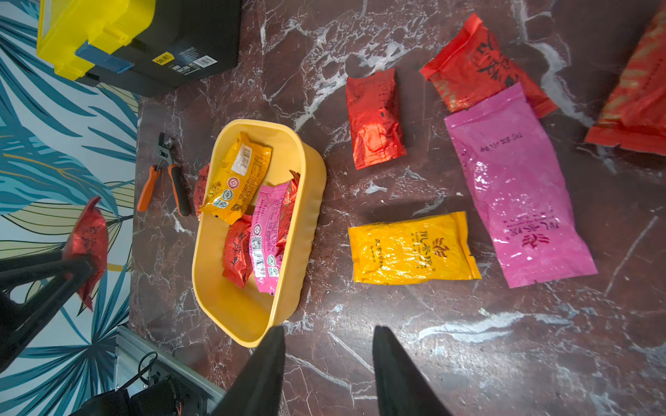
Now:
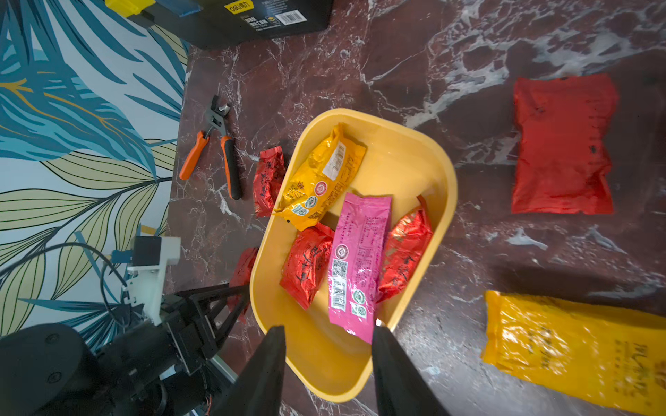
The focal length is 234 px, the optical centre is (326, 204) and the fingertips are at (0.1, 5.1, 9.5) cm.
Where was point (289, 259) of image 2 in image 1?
[225, 250]
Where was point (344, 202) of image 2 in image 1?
[260, 193]
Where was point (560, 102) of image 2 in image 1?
[366, 89]
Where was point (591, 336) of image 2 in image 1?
[399, 235]
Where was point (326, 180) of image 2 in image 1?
[237, 175]
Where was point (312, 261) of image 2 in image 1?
[240, 245]
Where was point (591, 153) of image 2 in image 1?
[382, 116]
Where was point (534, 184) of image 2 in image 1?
[362, 146]
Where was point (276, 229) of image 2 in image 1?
[208, 225]
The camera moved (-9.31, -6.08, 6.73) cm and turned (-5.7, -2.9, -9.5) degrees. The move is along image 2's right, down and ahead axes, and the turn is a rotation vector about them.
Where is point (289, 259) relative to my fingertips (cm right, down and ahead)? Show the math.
Match in image 1: (225, 250)
Lens distortion: small
Without the rotation = (225, 250) rotated by (5.7, 2.9, 9.5) degrees = (236, 210)
Disparity in x = 236 - 289 = -53 px
Pixels from centre = 236 - 326 = -90 px
Depth = (focal length × move right - pixels from centre × move ahead) / disparity = (234 × (-9.31) - (-90) × 6.73) / (-53) = (-2178.54 - (-605.7)) / (-53) = -1572.84 / (-53) = 29.7 cm
Right of the camera ≈ -4.7 cm
Down from the camera ≈ 6.5 cm
From the fingertips = (right, down, depth) - fingertips = (-4.7, 6.5, 29.7) - (0.1, 5.1, 9.5) = (-4.8, 1.4, 20.2) cm
Between the fingers? no
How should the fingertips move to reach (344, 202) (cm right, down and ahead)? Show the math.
Match in image 1: (260, 193)
Lens distortion: small
Without the rotation = (260, 193) rotated by (5.7, 2.9, 9.5) degrees = (277, 160)
Disparity in x = 277 - 344 = -67 px
Pixels from centre = 277 - 326 = -49 px
Depth = (focal length × move right - pixels from centre × move ahead) / disparity = (234 × (-9.31) - (-49) × 6.73) / (-67) = (-2178.54 - (-329.77)) / (-67) = -1848.77 / (-67) = 27.6 cm
Right of the camera = (x - centre x) × depth / focal length = (344 - 326) × 27.6 / 234 = 2.1 cm
Down from the camera = (y - centre y) × depth / focal length = (202 - 204) × 27.6 / 234 = -0.2 cm
From the fingertips = (right, down, depth) - fingertips = (2.1, -0.2, 27.6) - (0.1, 5.1, 9.5) = (2.0, -5.3, 18.1) cm
Between the fingers? no
